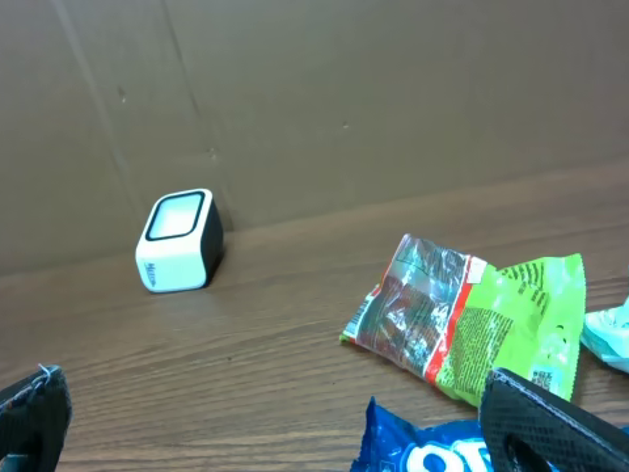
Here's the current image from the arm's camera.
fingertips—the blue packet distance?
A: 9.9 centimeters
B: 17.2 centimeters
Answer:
B
